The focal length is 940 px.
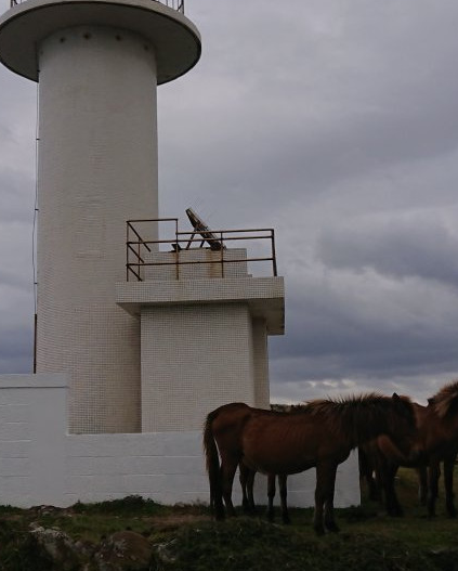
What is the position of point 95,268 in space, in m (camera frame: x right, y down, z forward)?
(-2.64, -0.34, 18.54)

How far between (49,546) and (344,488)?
22.2 feet

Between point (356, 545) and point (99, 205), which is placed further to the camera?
point (99, 205)

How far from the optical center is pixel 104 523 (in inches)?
526

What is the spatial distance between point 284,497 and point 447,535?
2668 millimetres

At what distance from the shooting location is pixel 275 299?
1701cm

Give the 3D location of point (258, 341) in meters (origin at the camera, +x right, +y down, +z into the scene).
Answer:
(0.62, 1.19, 20.07)

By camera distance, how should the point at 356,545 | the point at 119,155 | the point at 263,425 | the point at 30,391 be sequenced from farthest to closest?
the point at 119,155, the point at 30,391, the point at 263,425, the point at 356,545

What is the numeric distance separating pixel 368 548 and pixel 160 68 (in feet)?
45.7

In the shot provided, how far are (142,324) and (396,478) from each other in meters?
5.96

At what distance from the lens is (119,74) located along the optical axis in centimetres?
1936

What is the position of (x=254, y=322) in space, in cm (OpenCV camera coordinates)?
(53, 75, 1931)

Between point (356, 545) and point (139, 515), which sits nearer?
point (356, 545)

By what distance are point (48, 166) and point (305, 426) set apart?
9.01 metres

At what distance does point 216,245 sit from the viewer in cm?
1864

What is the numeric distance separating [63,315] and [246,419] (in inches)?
242

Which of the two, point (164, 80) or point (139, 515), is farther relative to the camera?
point (164, 80)

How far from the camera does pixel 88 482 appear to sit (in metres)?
15.7

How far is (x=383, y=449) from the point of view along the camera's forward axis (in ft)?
47.1

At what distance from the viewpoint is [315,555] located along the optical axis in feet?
32.9

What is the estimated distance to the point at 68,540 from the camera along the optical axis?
1014cm

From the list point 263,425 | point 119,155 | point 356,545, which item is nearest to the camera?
point 356,545

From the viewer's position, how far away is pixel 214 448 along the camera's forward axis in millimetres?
13926
